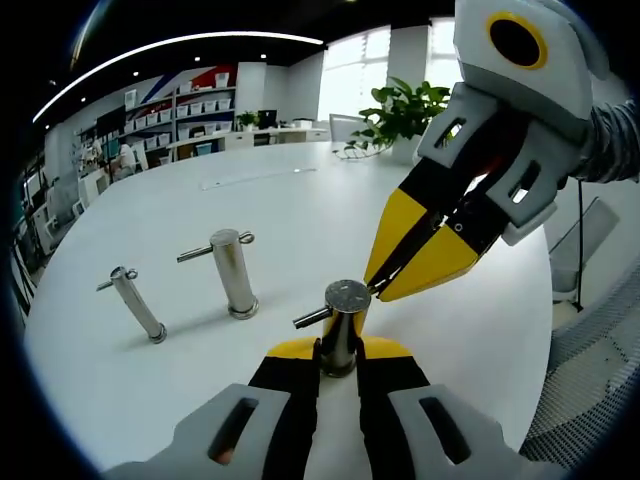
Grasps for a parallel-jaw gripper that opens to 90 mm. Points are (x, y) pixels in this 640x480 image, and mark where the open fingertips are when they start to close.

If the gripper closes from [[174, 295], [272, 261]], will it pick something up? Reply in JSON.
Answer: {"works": true}

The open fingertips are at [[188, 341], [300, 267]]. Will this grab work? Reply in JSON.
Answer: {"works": false, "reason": "misses"}

